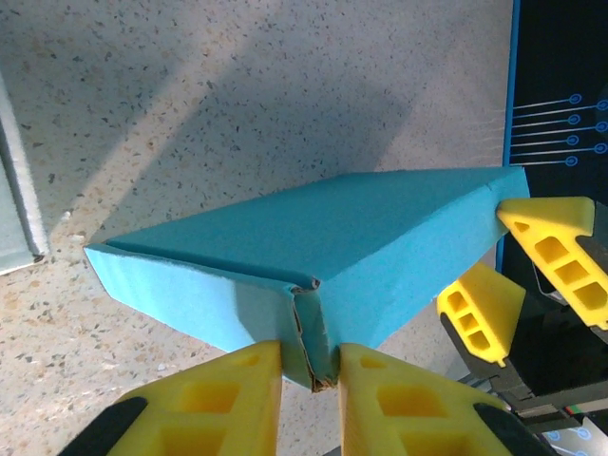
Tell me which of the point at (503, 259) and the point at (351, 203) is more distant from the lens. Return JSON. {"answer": "point at (503, 259)"}
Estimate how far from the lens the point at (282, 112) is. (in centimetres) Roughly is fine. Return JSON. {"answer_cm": 25}
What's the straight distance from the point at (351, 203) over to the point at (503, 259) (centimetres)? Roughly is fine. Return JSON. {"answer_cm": 63}
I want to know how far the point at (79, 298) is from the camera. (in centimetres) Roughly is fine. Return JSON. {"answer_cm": 16}
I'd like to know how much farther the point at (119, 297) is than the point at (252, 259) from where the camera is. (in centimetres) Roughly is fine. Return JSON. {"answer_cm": 6}
